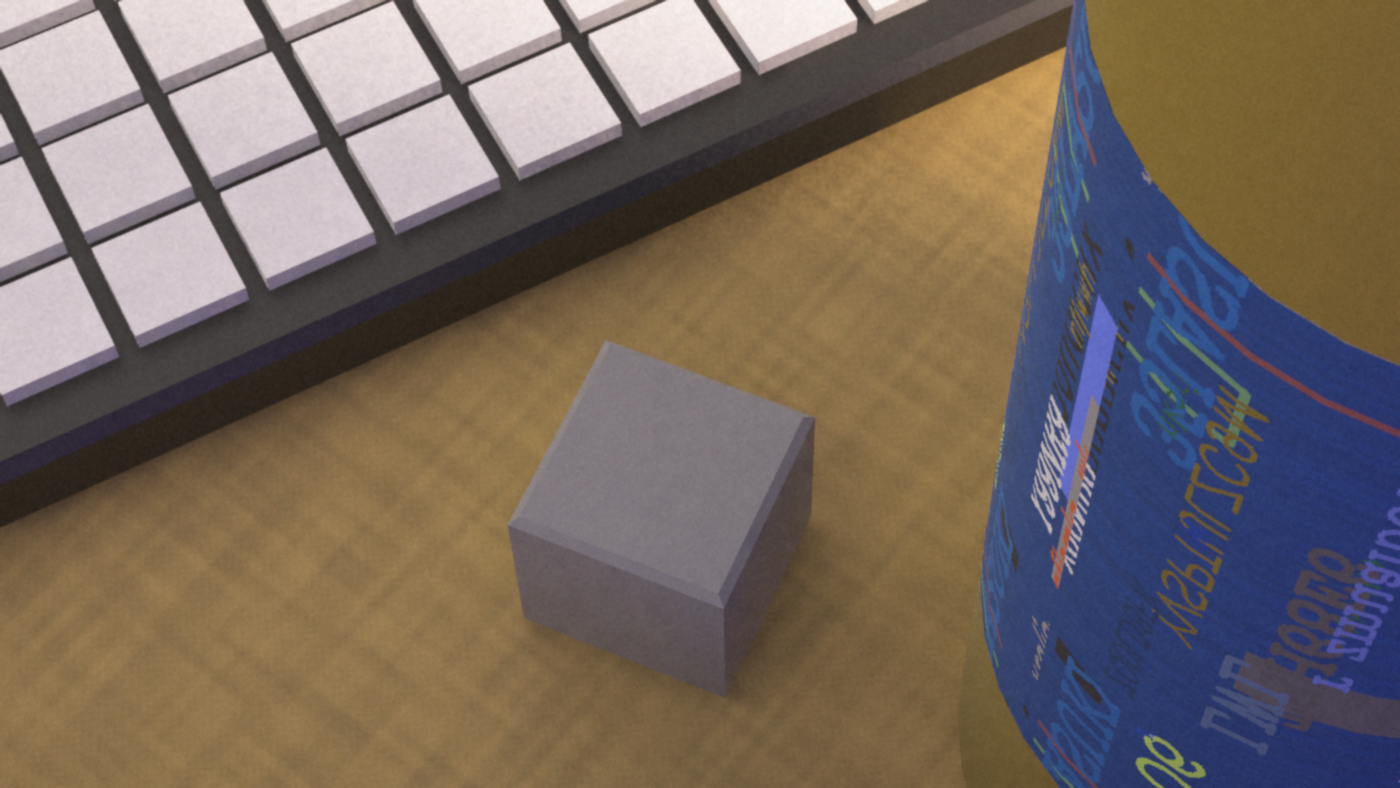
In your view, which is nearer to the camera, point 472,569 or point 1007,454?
point 1007,454

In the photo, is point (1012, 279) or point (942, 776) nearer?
point (942, 776)

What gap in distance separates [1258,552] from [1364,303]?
41 mm

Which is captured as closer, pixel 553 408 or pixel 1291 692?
pixel 1291 692

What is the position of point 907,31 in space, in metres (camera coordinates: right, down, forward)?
(0.030, -0.052, 0.382)

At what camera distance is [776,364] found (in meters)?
0.371

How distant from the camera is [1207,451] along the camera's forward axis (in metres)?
0.221

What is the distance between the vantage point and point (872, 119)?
1.261ft

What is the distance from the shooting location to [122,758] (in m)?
0.342

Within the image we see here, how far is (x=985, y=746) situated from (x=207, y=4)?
15.8 cm

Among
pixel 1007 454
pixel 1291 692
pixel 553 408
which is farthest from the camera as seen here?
pixel 553 408

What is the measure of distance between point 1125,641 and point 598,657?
107mm

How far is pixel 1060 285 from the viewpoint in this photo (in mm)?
235

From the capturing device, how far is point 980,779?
0.327m

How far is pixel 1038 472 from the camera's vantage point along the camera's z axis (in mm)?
259

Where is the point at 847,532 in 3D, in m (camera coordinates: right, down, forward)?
(0.020, 0.019, 0.357)

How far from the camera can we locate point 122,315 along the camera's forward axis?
0.360m

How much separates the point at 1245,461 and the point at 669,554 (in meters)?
0.117

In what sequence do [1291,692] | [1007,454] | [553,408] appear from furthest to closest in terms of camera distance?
[553,408] → [1007,454] → [1291,692]

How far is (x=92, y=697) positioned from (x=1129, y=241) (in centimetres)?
18.4

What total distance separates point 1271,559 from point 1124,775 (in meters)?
0.059

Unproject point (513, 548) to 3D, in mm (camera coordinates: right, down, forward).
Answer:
(-23, 19, 332)

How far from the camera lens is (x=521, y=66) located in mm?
376
